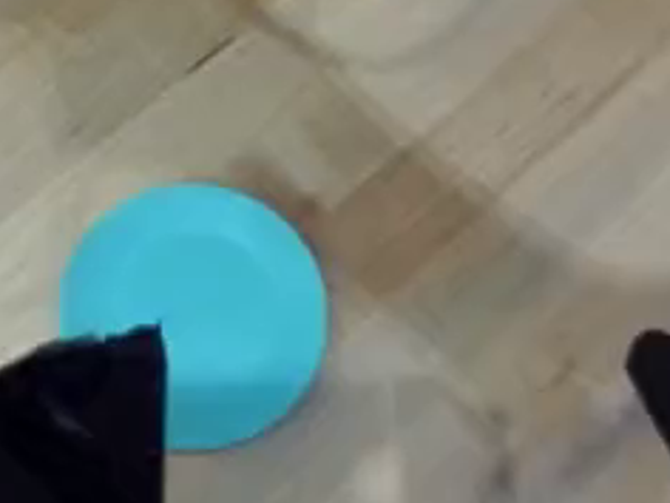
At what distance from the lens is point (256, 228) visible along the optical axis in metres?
0.452

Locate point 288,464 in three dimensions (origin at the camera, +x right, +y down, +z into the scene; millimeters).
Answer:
(-20, 90, 438)

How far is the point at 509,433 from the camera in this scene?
18.05 inches

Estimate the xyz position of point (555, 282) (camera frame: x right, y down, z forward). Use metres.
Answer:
(0.095, 0.014, 0.479)

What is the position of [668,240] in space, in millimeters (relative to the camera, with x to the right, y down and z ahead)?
(146, -5, 493)

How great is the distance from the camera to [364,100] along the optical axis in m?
0.483

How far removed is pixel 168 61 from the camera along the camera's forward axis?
1.546 feet

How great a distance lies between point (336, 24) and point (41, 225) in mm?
166

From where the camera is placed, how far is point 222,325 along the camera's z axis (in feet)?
1.449

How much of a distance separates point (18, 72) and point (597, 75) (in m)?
0.267

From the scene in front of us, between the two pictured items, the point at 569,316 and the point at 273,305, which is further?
the point at 569,316

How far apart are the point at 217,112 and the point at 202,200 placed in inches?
1.78

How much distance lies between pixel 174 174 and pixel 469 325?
14.6cm

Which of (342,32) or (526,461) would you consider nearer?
(526,461)

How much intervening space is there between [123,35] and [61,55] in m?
0.030

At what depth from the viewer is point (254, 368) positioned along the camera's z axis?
0.439 meters

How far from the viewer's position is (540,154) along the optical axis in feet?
1.615

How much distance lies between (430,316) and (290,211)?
0.076 m

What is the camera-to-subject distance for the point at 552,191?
48.9 centimetres

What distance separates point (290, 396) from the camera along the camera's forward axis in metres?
0.436

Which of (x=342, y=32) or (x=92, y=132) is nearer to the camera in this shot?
(x=92, y=132)
